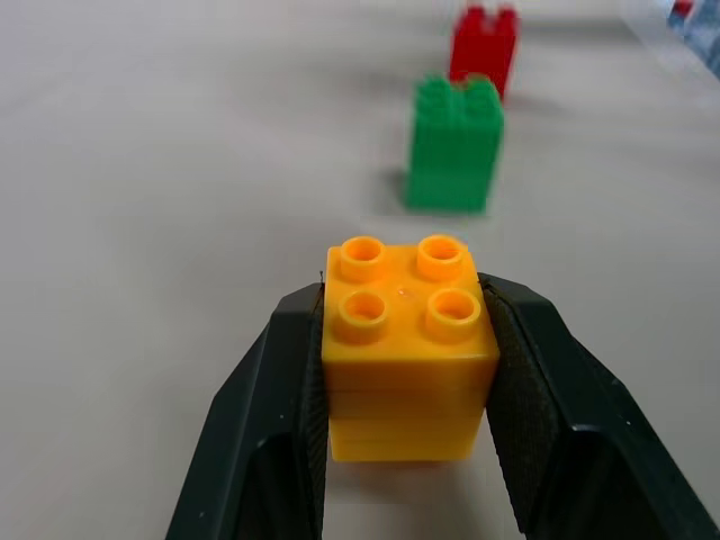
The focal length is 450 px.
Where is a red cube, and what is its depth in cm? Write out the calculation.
Position in the image: (484, 50)
Edges: (455, 42), (513, 54)
Apparent size = √((513 - 455)² + (54 - 42)²) = 59 px
Actual size ≈ 2.8 cm
Distance = focal length · actual size / apparent size = 450 · 2.8 / 59 = 21.4 cm
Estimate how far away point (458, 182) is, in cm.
16.4
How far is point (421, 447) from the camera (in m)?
0.095
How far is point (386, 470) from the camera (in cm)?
9.3
